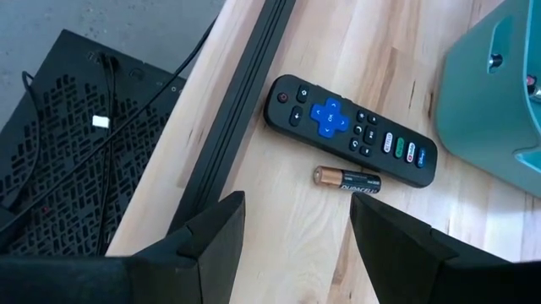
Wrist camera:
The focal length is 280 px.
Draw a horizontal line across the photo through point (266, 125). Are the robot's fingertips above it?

No.

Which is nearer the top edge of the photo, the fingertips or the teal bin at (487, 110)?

The teal bin at (487, 110).

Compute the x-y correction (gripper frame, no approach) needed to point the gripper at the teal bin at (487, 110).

Right: 13.4 cm / up: 2.1 cm.

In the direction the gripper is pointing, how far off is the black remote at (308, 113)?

8.3 cm.

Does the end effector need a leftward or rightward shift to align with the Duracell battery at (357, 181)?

Right.

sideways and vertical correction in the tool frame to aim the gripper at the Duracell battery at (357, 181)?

Right: 4.9 cm / down: 2.8 cm.

